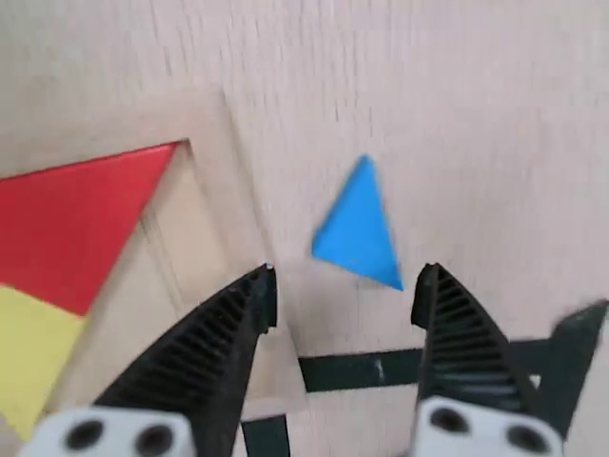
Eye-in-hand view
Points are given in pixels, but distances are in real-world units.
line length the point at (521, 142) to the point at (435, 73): 3.7 centimetres
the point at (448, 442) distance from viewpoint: 7.0 centimetres
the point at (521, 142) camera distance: 13.8 centimetres
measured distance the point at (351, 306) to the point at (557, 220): 7.7 centimetres
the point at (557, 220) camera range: 15.0 centimetres
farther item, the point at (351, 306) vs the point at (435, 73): The point at (351, 306)
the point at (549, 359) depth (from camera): 17.1 centimetres
